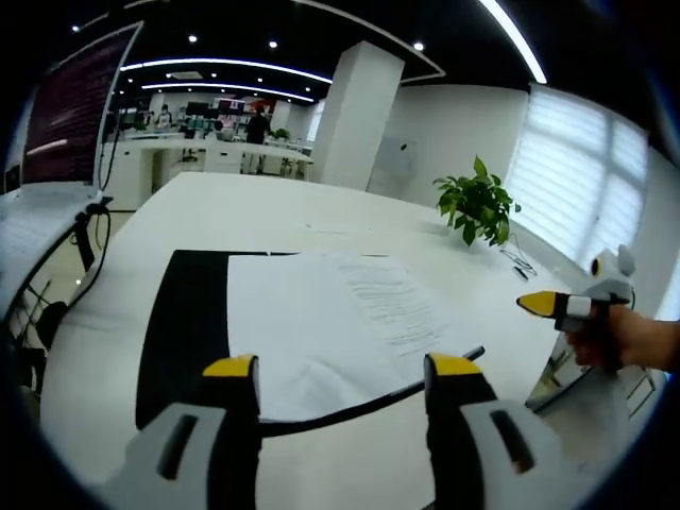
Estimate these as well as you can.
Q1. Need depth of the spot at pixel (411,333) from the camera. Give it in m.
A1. Approximately 0.303m.

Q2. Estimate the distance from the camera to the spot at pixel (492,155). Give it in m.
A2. The depth is 2.069m.

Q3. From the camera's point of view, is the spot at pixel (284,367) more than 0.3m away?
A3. No

